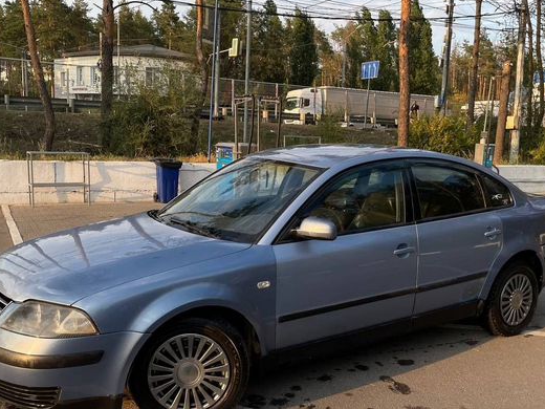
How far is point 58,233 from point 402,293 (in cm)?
249

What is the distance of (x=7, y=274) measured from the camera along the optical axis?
3431 mm

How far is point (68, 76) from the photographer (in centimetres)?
3351

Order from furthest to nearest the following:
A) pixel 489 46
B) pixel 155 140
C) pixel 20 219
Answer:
pixel 489 46 → pixel 155 140 → pixel 20 219

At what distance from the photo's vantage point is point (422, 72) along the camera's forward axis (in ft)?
239

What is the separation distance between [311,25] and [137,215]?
226 ft

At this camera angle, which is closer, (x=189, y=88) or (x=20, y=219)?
(x=20, y=219)

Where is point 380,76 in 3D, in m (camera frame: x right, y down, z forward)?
(13.44, -15.87, 72.31)

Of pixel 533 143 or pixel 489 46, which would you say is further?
pixel 489 46

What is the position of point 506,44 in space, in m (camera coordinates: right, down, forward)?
(16.23, -11.07, 40.16)

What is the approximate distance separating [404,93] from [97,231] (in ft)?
47.9

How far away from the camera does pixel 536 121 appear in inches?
1155

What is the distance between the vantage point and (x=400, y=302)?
162 inches

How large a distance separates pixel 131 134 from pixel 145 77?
253cm

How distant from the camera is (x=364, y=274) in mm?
3880

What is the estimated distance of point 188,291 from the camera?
3207mm

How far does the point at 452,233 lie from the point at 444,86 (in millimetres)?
25546

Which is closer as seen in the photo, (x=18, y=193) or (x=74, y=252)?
(x=74, y=252)

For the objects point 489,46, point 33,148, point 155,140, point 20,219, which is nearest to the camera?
point 20,219

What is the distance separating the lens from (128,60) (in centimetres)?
3097

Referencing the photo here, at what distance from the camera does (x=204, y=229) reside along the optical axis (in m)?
3.90

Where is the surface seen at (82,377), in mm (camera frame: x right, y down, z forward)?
(-974, 885, 3020)

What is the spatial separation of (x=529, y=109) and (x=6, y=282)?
2853 cm
